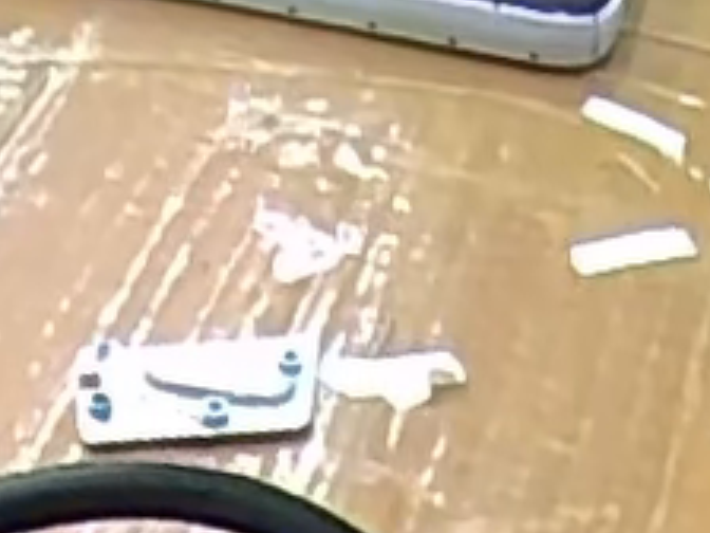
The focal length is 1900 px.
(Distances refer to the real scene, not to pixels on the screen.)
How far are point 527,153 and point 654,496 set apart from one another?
0.072 meters

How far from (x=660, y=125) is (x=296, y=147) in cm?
6.3

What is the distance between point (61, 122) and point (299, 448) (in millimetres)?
81

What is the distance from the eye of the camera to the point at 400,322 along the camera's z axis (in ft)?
0.942

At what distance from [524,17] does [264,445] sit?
0.099m

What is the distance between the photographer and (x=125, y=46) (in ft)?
1.089

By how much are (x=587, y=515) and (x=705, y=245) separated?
5.9 centimetres

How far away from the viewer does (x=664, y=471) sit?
27.0 cm

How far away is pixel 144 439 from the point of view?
0.872 feet

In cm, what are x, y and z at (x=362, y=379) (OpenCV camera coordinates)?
(0.1, 1.6, 27.6)

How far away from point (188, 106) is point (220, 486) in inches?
5.44

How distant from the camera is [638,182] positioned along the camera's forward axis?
314mm

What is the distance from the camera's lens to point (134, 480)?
7.50 inches

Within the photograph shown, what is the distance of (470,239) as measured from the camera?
301 millimetres

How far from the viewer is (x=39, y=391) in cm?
27.4

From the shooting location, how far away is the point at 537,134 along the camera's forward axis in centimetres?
32.0

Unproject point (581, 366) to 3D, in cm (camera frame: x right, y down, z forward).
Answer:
(3.4, 1.5, 28.3)

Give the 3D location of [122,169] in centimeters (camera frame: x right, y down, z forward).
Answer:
(-3.8, -1.6, 30.7)
